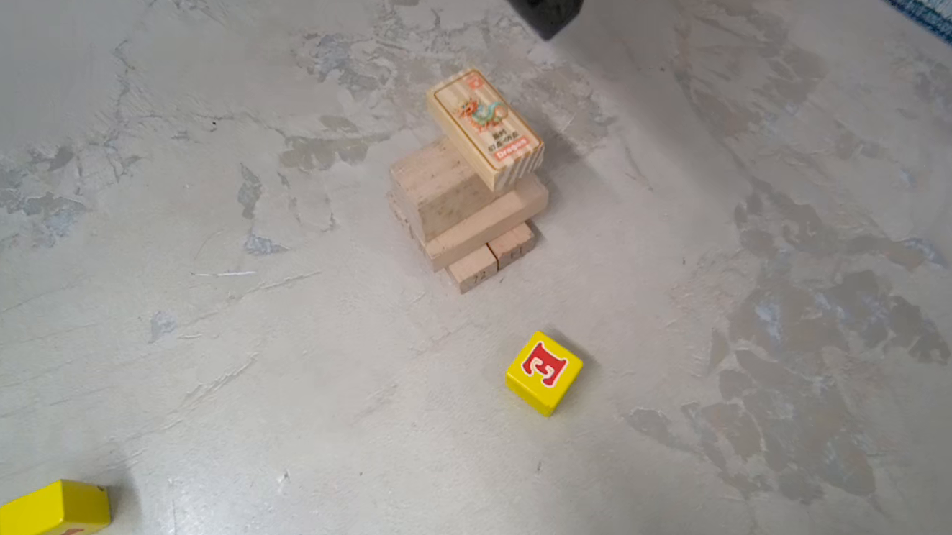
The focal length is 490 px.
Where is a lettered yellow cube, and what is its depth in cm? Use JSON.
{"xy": [544, 371], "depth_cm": 24.1}
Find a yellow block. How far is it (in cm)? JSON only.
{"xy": [60, 512], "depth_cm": 21.7}
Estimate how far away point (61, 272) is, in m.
0.298
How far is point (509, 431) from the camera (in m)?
0.251
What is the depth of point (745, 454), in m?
0.241
